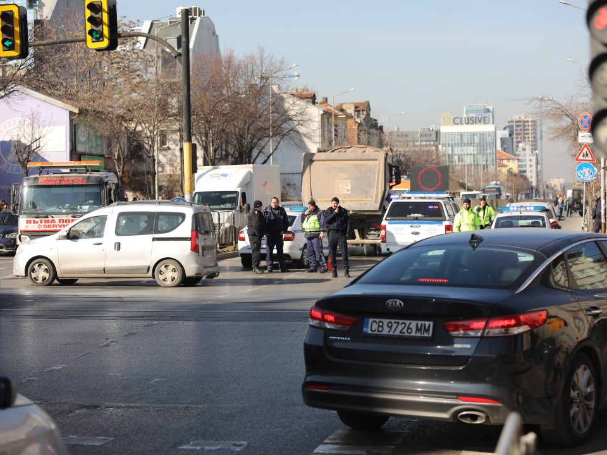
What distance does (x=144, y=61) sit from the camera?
163 feet

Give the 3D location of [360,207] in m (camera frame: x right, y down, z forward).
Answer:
(1.84, -0.65, 28.99)

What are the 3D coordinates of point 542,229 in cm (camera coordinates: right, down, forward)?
(198, 1, 738)

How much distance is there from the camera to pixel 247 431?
6.65m

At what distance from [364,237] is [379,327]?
23727mm

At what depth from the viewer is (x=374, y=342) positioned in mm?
5900

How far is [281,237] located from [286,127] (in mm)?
43776

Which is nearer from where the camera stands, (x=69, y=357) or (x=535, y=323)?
(x=535, y=323)

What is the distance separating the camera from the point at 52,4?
6867 cm

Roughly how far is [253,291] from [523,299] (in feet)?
41.1

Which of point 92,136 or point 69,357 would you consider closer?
point 69,357

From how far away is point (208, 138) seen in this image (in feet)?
177

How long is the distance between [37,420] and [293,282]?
16.8 m

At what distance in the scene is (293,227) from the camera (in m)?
24.3

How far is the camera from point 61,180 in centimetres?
2504

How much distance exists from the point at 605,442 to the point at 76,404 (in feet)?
14.3

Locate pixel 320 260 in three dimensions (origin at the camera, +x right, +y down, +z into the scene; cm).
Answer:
(44, 84, 2264)

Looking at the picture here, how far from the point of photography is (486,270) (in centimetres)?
629

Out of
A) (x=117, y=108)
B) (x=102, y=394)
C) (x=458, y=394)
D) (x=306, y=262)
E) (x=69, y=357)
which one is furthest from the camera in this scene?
(x=117, y=108)

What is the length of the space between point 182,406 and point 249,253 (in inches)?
644

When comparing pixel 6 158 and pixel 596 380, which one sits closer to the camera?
pixel 596 380

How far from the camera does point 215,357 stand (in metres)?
9.94

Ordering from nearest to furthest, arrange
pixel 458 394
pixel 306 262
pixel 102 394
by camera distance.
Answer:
pixel 458 394 → pixel 102 394 → pixel 306 262
